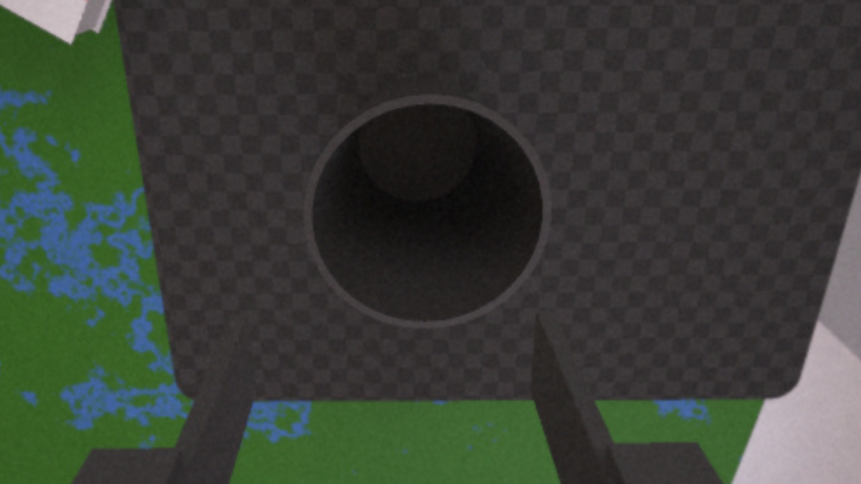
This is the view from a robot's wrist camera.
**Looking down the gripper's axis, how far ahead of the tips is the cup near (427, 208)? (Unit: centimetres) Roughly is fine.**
20 cm

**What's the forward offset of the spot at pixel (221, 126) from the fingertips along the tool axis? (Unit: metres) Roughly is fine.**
0.21 m

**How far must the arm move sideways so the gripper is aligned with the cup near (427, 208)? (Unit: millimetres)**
right by 18 mm

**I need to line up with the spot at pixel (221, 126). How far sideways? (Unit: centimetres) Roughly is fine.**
left by 8 cm

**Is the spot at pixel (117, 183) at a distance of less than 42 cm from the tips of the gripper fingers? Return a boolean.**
true

